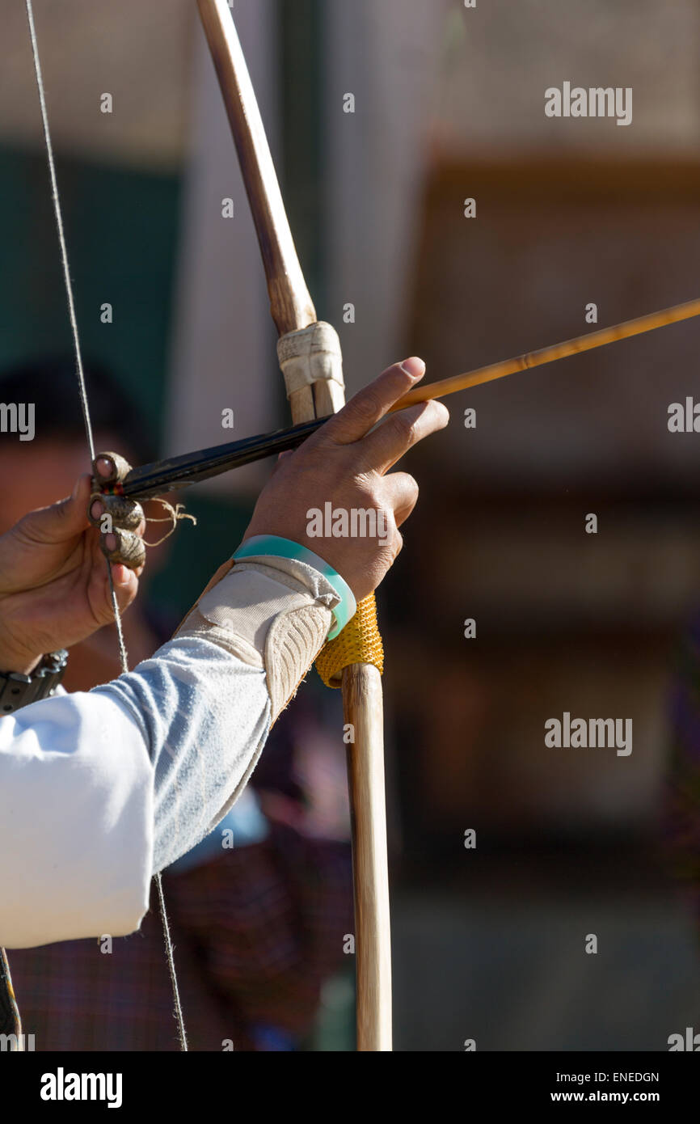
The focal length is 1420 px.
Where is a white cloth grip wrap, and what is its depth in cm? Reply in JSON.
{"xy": [310, 357], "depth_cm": 81.8}
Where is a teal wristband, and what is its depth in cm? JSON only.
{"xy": [308, 559], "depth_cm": 70.5}
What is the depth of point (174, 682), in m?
0.66
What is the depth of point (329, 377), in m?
0.82
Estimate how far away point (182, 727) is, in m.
0.65
